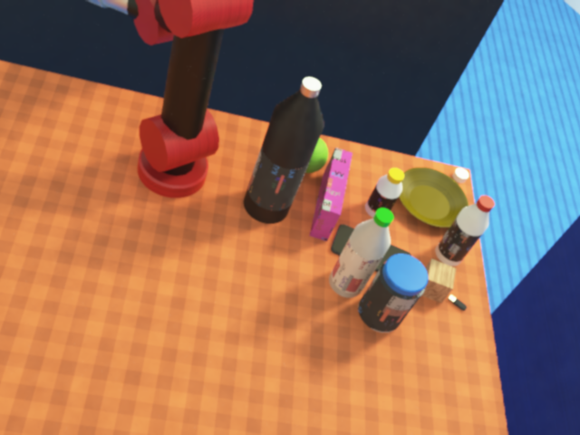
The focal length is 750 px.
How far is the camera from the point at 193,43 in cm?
112.9

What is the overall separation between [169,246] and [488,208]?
56.9cm

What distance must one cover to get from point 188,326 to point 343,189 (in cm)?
38.2

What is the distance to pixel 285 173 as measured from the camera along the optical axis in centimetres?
127.7

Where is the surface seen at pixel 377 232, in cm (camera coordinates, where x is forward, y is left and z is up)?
(120.9, -14.2, -2.4)

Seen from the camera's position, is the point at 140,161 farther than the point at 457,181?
No

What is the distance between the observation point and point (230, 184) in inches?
55.97

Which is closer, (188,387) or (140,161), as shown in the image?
(188,387)

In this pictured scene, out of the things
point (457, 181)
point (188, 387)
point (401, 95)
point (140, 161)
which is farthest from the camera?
point (401, 95)

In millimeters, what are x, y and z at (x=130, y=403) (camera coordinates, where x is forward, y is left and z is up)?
(1109, 235, -274)

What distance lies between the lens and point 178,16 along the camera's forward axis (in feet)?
3.57

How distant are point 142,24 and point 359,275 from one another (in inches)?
24.61

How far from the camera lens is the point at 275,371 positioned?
1.20 metres

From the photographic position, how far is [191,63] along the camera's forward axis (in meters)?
1.16

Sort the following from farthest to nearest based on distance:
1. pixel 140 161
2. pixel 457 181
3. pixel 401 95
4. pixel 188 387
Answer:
pixel 401 95 → pixel 457 181 → pixel 140 161 → pixel 188 387

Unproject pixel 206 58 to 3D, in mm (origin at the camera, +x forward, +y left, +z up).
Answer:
(1155, 129, 245)

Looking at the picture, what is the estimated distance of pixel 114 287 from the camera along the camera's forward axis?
1221mm

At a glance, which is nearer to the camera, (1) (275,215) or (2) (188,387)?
(2) (188,387)

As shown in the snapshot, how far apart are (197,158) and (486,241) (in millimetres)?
1405

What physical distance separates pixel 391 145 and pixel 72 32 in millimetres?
861

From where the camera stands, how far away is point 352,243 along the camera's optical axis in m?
1.24

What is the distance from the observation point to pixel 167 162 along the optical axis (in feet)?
4.20

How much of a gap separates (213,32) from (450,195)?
66.3 centimetres
